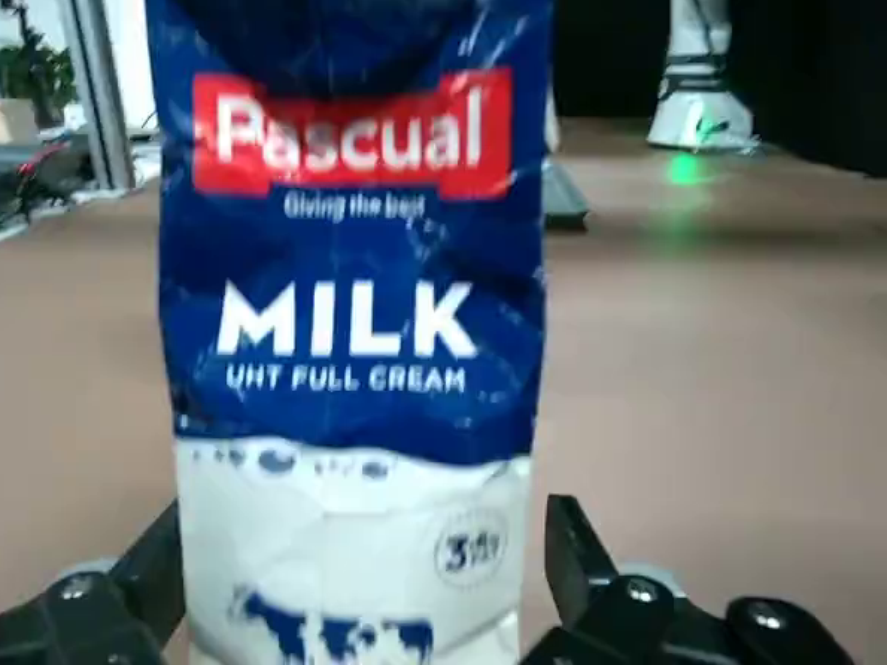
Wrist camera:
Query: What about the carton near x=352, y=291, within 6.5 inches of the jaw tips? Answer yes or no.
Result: yes
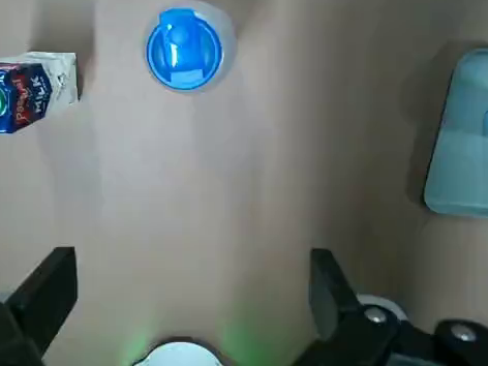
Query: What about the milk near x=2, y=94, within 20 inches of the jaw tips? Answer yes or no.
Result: yes
